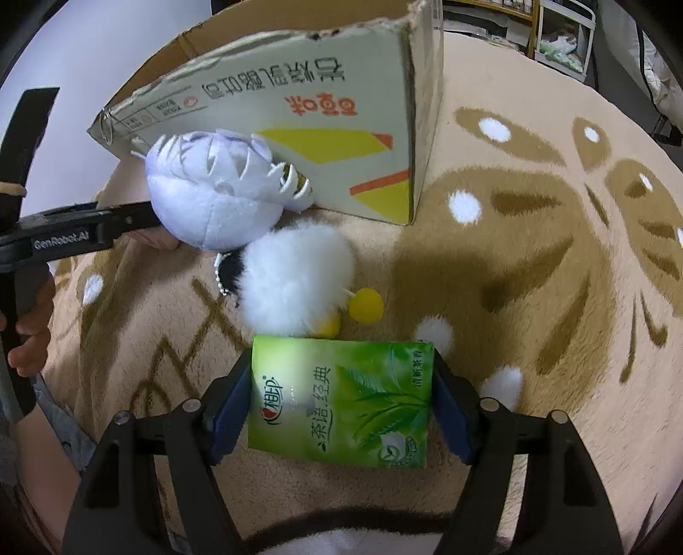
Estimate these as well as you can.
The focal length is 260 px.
[request] Point to a white fluffy plush, then give the depth in millimeters.
[reply] (295, 278), 102 mm
[request] Tell me how far into the scene the box at (299, 128) sits, measured from the camera. Use millimeters. No need to be exact. Reply in plain English.
[reply] I'd say 87 mm.
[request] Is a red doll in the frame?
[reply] No.
[request] Point to a green tissue pack, then give the depth in millimeters.
[reply] (342, 401), 88 mm
[request] depth of the doll at (218, 192)
Use millimeters. No need to be exact. Reply in plain English.
[reply] Estimated at 79 mm.
